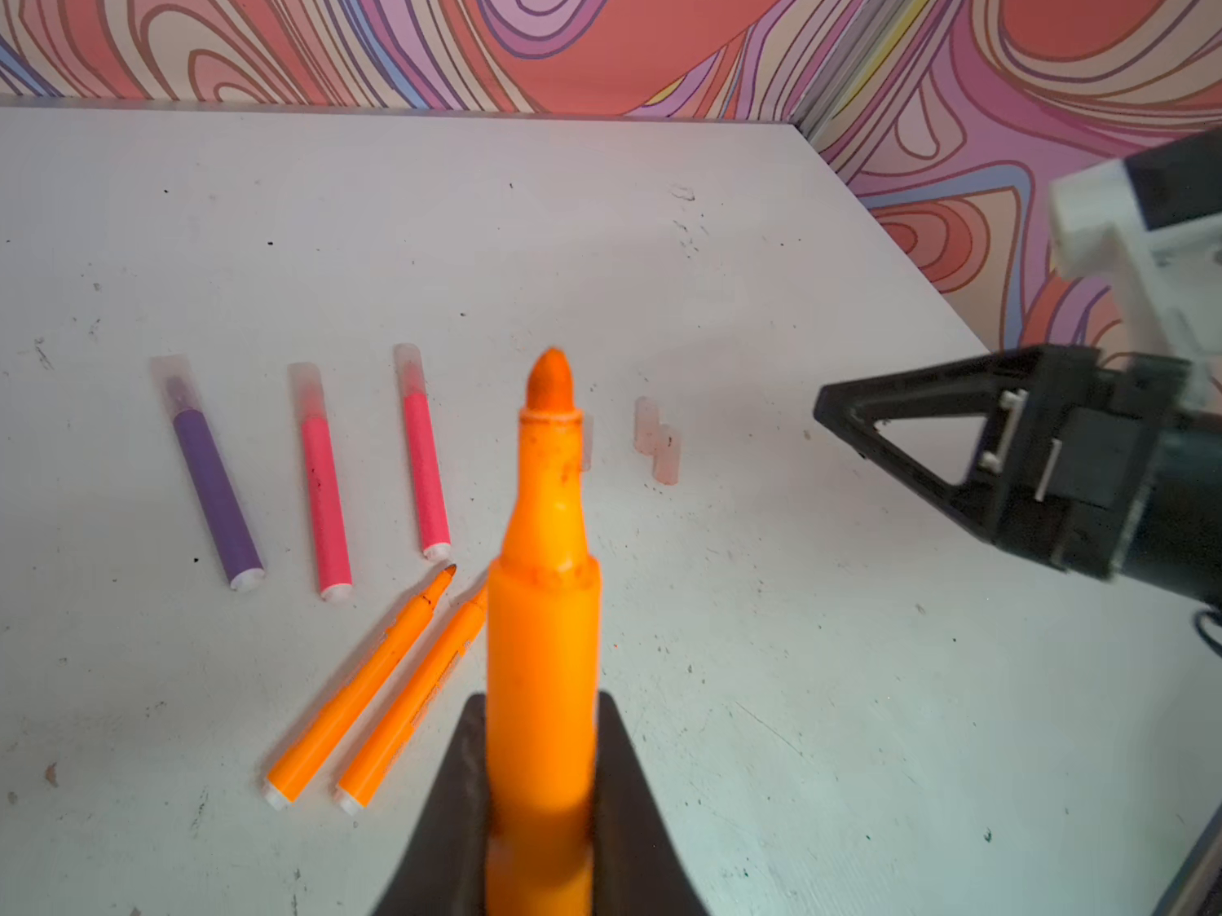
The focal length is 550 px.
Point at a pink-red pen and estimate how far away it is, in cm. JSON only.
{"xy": [328, 526], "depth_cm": 28.6}
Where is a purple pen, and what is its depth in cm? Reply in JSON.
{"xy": [170, 367], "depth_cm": 31.6}
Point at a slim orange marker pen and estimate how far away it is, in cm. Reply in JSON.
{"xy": [360, 781], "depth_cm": 23.5}
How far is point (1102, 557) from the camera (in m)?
0.162
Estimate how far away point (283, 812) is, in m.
0.234
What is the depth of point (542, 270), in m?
0.450
